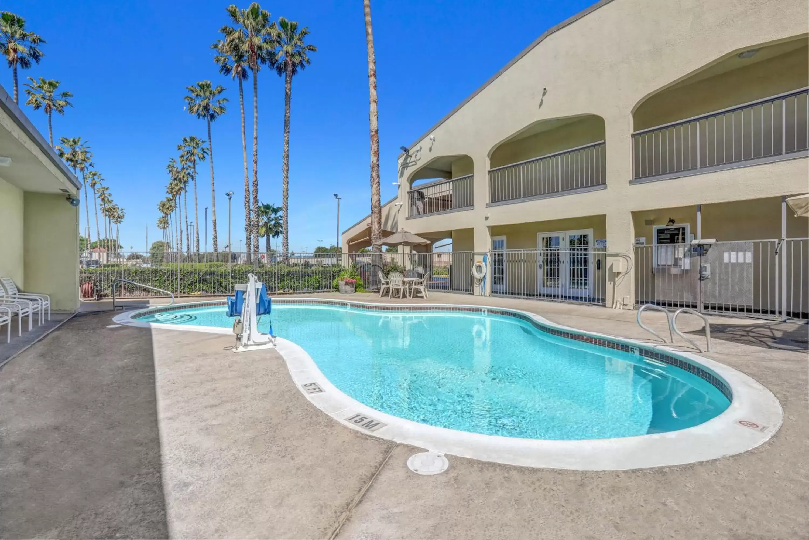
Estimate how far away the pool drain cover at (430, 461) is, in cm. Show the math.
Opposite edges: (406, 463), (449, 463)
Actual span: about 27.4 cm
Apparent span = 449 - 406 = 43 px
Focal length: about 380 px
Distance = focal length * actual span / apparent span = 380 * 27.4 / 43 = 242.1 cm
